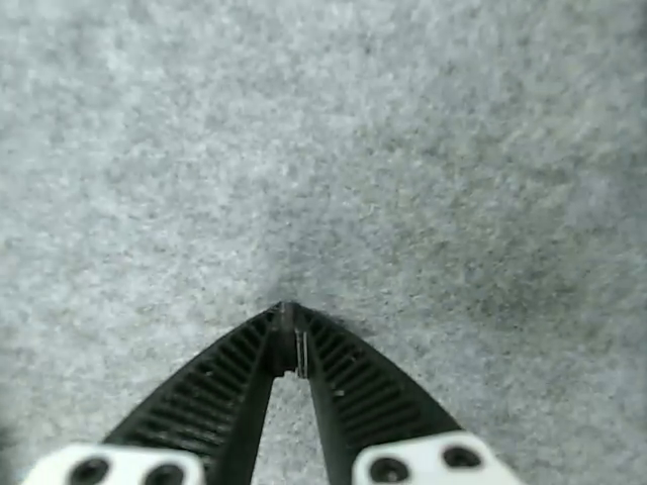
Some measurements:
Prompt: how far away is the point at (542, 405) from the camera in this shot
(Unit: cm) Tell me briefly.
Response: 12.7 centimetres from the camera.

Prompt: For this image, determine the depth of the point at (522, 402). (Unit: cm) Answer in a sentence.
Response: The point at (522, 402) sits about 12.7 centimetres away.

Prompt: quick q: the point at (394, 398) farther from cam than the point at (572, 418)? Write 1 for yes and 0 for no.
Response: 0

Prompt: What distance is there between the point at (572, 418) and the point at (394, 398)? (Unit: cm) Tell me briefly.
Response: Around 7.1 centimetres, point to point.

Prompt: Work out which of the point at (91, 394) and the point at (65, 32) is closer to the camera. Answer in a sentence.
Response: The point at (65, 32) is in front.

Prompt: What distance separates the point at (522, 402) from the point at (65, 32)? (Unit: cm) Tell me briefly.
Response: About 14.3 centimetres.

